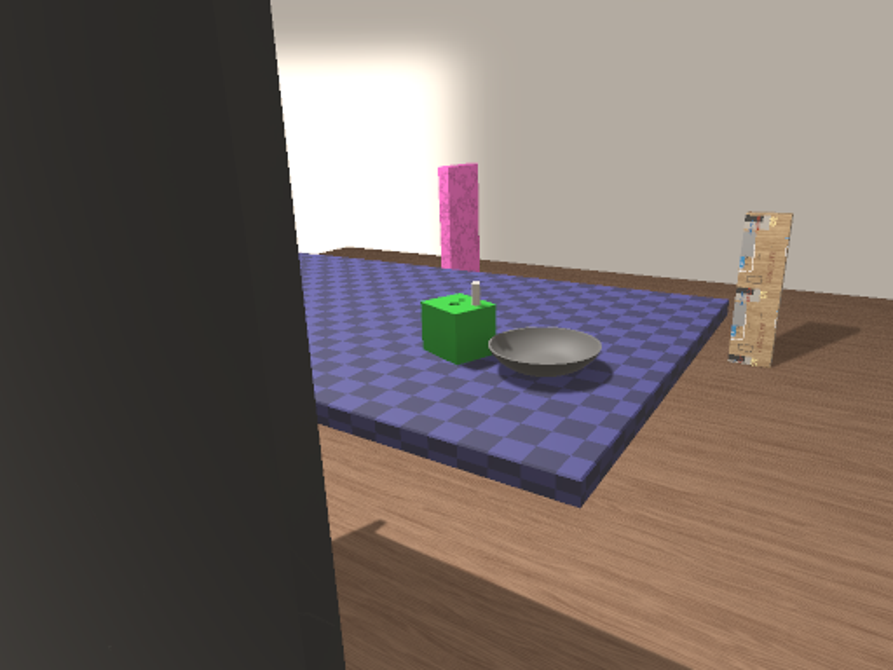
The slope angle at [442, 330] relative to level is 90 deg.
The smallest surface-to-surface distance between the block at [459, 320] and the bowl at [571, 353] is 0.8 cm.
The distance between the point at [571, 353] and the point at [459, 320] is 15.2 cm.
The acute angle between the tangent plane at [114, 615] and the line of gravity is 0 deg.
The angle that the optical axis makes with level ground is 19 deg.
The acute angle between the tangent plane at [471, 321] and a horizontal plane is 89 deg.
